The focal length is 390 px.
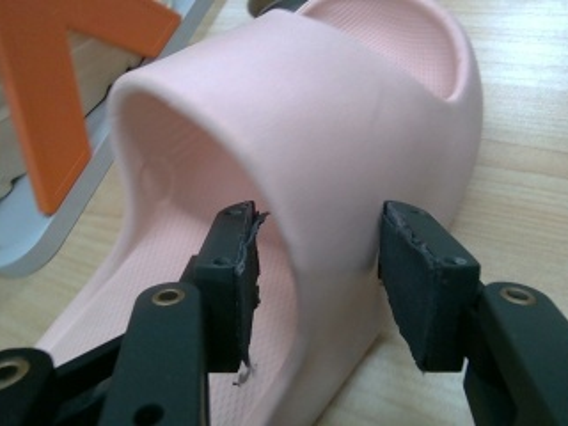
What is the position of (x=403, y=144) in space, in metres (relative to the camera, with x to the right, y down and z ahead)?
(0.031, -0.018, 0.099)

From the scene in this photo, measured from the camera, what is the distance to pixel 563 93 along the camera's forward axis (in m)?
0.16

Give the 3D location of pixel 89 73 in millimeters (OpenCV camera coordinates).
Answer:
(-102, -73, 203)

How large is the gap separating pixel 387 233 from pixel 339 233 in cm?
1.2

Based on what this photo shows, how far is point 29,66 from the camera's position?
6.28 inches

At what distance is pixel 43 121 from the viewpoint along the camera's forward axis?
0.17m

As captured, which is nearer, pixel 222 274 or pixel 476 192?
pixel 222 274

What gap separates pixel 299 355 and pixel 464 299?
0.127 ft

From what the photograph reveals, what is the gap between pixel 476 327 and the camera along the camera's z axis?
0.07 m

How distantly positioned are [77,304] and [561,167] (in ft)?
0.68

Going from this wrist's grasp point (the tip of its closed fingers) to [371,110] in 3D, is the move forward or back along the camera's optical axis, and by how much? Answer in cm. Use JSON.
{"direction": "back", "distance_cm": 1.9}

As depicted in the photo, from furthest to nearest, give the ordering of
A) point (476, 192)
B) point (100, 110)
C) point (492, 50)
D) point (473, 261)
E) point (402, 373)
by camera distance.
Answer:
1. point (100, 110)
2. point (492, 50)
3. point (476, 192)
4. point (402, 373)
5. point (473, 261)

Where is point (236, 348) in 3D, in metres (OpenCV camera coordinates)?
(-0.009, 0.026, 0.075)

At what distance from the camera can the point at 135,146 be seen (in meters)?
0.12

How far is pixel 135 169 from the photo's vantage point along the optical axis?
0.13 meters

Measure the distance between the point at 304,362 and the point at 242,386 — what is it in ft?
0.11

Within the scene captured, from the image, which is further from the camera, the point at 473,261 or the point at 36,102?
the point at 36,102

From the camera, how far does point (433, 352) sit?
0.07m

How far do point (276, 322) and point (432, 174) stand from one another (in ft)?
0.22

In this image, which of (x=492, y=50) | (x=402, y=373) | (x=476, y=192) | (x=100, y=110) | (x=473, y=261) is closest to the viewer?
(x=473, y=261)

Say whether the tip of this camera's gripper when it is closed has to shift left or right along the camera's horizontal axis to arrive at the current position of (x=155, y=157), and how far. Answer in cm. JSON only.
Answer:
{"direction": "left", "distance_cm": 5.4}

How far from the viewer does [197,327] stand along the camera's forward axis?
0.202 ft

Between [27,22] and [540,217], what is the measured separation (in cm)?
21.5

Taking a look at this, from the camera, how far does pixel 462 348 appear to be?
0.07 m

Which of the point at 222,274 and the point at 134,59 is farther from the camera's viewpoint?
the point at 134,59

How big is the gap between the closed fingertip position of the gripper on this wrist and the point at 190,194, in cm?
6.6

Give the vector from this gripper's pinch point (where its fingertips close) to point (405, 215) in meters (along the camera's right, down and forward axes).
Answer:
(0.018, -0.006, -0.024)
